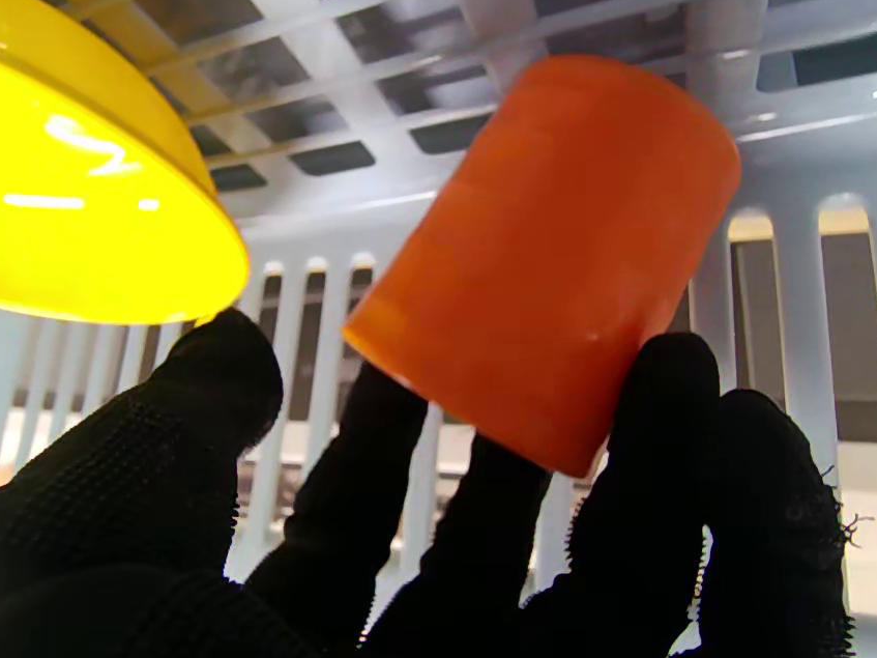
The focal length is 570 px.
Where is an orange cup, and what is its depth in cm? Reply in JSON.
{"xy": [550, 255], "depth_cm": 10.6}
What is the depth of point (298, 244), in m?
0.223
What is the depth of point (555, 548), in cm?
14.9
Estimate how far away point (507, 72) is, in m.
0.143
